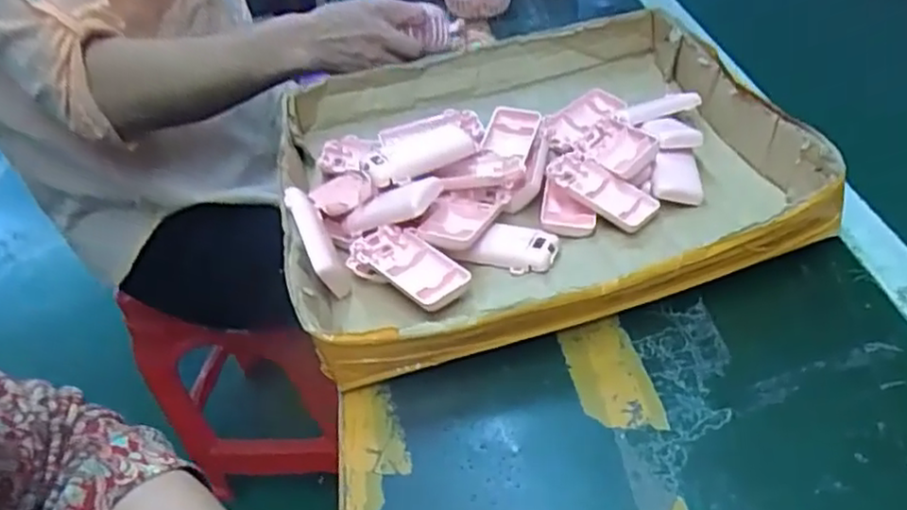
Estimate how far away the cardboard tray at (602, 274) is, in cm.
57.6
